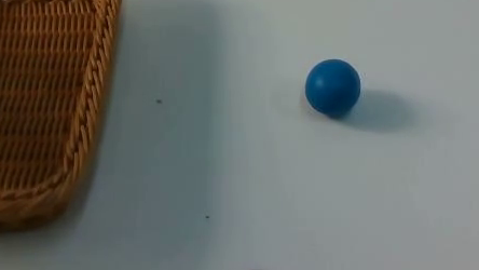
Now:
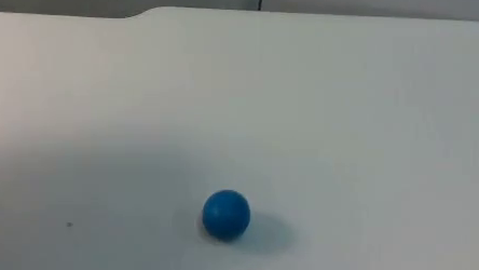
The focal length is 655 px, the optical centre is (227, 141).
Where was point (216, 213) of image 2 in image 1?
[320, 85]
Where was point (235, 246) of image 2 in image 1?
[344, 123]
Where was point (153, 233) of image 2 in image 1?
[251, 110]
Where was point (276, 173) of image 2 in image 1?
[388, 49]
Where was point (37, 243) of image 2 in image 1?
[125, 119]
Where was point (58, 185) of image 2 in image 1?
[146, 63]
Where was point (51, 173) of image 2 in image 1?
[137, 52]
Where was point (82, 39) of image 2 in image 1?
out of view
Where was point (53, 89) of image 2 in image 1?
out of view
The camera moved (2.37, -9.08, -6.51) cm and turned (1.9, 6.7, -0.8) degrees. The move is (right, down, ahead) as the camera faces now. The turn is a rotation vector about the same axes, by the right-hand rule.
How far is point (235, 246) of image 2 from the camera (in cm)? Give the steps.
Match in image 1: (344, 123)
Lens distortion: small
Without the rotation = (344, 123) rotated by (-1.9, -6.7, 0.8) degrees = (266, 146)
Disparity in y = 146 − 246 = -100 px
Pixels from centre = 146 − 141 = 5 px
Depth = (focal length × move down − pixels from centre × move ahead) / disparity = (655 × (-9.08) − 5 × (-6.51)) / (-100) = (-5947.4 − (-32.55)) / (-100) = -5914.85 / (-100) = 59.1 cm
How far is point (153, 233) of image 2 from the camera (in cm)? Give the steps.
Match in image 1: (251, 110)
Lens distortion: small
Without the rotation = (251, 110) rotated by (-1.9, -6.7, 0.8) degrees = (175, 132)
Disparity in y = 132 − 233 = -101 px
Pixels from centre = 132 − 141 = -9 px
Depth = (focal length × move down − pixels from centre × move ahead) / disparity = (655 × (-9.08) − (-9) × (-6.51)) / (-101) = (-5947.4 − 58.59) / (-101) = -6005.99 / (-101) = 59.5 cm
